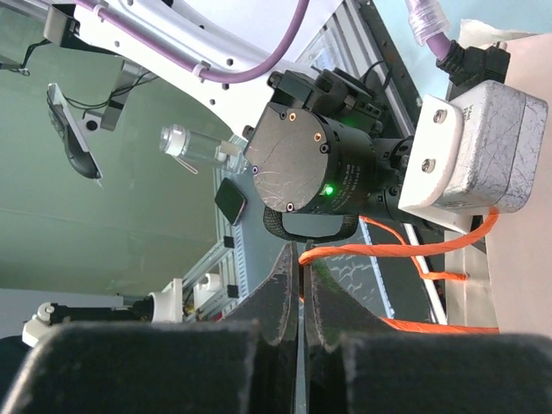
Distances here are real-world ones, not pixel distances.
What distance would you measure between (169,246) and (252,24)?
49.97 inches

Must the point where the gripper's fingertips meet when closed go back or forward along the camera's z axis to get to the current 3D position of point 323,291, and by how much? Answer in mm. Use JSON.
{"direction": "back", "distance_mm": 56}

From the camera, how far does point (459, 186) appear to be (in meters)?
0.12

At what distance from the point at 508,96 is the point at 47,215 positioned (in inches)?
66.65

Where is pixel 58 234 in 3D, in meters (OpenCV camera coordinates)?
(-0.886, 0.111, 1.583)

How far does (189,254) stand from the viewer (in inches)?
72.80

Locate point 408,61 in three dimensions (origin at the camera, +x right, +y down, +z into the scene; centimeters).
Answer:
(20.0, -22.0, 54.6)

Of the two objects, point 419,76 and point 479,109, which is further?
point 419,76

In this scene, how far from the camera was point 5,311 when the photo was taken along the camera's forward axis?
5.241 ft

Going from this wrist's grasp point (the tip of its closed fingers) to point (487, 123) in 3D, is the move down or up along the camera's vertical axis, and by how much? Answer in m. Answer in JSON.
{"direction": "up", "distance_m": 0.044}

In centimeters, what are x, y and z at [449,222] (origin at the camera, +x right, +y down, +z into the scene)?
(7.8, 0.7, 16.0)

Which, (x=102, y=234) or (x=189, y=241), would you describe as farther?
(x=189, y=241)

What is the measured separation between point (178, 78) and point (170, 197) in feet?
4.45

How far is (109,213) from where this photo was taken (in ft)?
5.19

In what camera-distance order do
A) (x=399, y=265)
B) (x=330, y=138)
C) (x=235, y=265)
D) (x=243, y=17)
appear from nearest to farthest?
(x=330, y=138) → (x=399, y=265) → (x=243, y=17) → (x=235, y=265)

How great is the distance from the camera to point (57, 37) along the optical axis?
12.85 inches

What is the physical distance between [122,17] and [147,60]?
4.0cm

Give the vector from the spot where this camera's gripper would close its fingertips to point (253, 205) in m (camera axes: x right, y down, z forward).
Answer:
(-0.061, -0.020, 0.700)

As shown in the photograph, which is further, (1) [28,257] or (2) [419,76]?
(1) [28,257]

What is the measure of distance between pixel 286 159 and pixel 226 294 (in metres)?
0.68

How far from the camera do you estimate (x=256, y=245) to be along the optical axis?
803 mm

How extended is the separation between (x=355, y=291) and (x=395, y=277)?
0.246ft

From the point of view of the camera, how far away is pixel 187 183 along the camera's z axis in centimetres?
158.7

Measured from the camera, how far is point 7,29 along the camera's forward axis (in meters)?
0.69

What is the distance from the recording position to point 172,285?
106.2 cm

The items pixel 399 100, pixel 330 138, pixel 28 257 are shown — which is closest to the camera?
pixel 330 138

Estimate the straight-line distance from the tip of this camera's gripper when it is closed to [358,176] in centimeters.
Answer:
7.4
